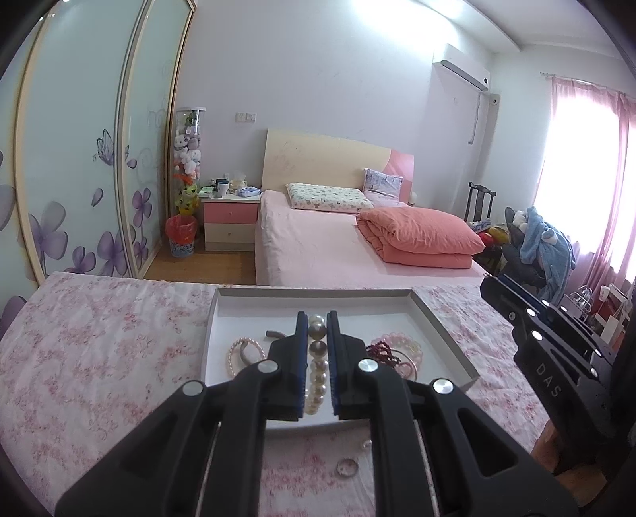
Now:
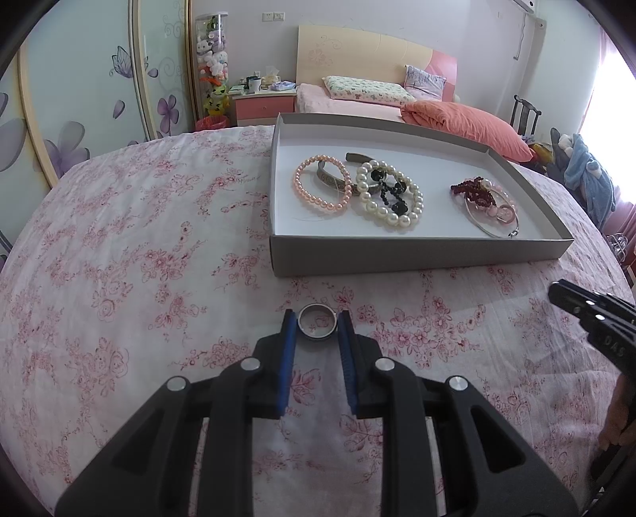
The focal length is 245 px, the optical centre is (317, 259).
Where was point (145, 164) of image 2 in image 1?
[115, 310]
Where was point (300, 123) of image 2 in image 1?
[234, 296]
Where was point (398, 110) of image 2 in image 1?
[354, 218]
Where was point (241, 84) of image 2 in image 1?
[211, 186]
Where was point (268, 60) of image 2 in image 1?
[237, 161]
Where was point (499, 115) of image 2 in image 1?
[454, 205]
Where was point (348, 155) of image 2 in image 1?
[267, 333]
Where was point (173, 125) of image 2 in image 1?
[145, 219]
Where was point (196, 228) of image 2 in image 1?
[156, 392]
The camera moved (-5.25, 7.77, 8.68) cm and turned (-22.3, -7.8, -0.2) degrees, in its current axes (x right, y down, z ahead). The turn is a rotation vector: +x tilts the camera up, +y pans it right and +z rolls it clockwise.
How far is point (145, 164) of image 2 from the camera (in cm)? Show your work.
Match in image 1: (115, 310)
Lens distortion: too large to triangulate
Depth by eye ≈ 23.2 cm
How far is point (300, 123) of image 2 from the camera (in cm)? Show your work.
Match in image 1: (234, 296)
Lens distortion: too large to triangulate
Depth by eye ≈ 25.6 cm
